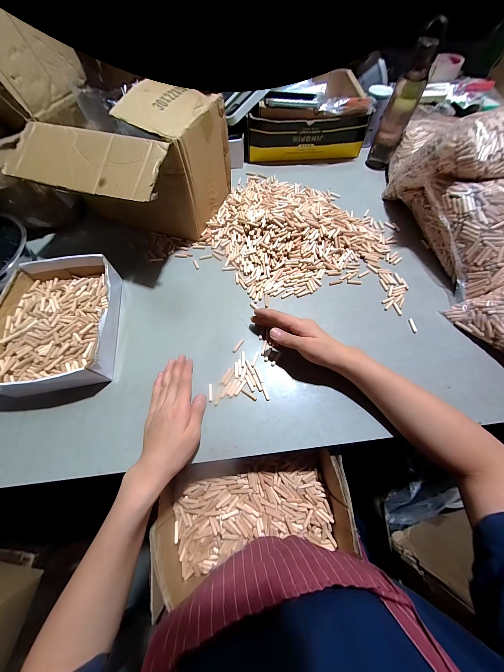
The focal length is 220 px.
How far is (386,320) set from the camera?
0.423 m

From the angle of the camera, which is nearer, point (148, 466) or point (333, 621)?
point (333, 621)

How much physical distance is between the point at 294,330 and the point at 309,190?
463 mm

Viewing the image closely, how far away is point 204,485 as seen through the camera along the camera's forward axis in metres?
0.376

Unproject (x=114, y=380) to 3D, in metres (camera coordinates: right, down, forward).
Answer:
(-0.236, 0.077, 0.375)

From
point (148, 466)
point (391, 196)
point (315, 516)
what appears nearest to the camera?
point (148, 466)

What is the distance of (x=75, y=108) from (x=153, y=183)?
32.9 centimetres

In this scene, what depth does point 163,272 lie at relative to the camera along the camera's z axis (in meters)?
0.481

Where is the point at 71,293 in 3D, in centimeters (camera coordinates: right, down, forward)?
(-34.7, -8.2, 41.9)

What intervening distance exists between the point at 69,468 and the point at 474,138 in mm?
821

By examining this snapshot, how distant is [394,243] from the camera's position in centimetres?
50.3

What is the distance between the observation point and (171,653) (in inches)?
6.69

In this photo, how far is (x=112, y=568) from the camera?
247mm

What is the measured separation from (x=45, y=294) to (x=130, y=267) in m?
0.159

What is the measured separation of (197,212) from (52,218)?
36.3 centimetres

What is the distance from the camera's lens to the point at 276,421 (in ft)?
1.135

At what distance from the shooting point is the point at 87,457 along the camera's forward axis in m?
0.323

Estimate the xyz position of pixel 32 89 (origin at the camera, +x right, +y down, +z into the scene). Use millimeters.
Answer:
(-386, -434, 383)

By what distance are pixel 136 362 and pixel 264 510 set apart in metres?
0.335

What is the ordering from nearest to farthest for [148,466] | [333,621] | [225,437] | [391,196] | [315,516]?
[333,621]
[148,466]
[225,437]
[315,516]
[391,196]

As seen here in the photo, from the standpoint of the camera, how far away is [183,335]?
1.369ft

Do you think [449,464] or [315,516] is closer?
[449,464]

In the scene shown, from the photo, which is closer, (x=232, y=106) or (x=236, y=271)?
(x=236, y=271)
